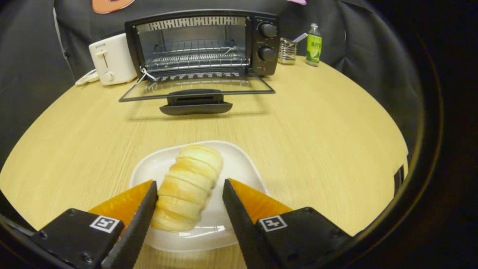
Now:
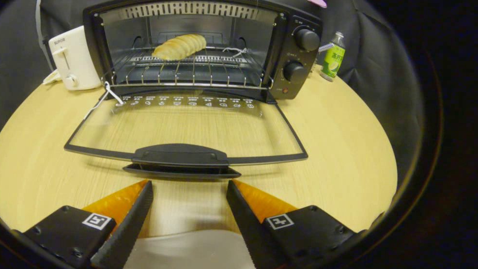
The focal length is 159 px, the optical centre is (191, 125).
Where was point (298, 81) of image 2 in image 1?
[270, 59]
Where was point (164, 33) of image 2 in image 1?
[176, 42]
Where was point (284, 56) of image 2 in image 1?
[256, 44]
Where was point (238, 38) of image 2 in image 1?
[230, 40]
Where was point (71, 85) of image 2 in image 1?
[108, 79]
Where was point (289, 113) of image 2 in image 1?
[271, 84]
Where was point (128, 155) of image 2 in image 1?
[165, 96]
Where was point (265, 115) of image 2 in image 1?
[252, 85]
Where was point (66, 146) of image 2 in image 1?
[119, 101]
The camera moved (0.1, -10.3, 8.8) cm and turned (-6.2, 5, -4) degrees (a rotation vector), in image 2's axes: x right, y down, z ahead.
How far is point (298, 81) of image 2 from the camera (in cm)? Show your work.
Match in image 1: (270, 59)
Lens distortion: too large to triangulate
Estimated depth ≈ 18.2 cm
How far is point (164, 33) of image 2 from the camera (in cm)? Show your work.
Match in image 1: (176, 42)
Lens distortion: too large to triangulate
Estimated depth ≈ 32.6 cm
